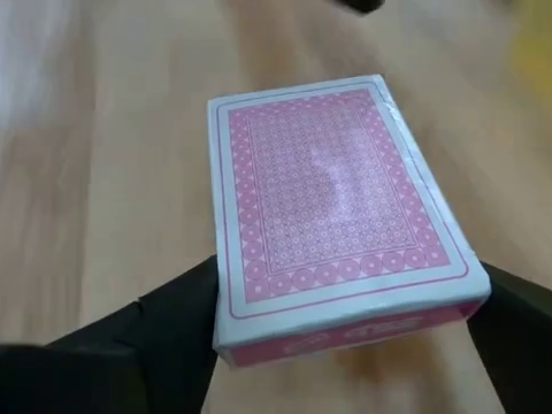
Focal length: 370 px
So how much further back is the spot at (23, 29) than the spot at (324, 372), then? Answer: 15.7 cm.
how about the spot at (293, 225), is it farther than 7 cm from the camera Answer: Yes.
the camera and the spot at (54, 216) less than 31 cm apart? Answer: Yes.
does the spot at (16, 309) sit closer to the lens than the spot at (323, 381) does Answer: No.
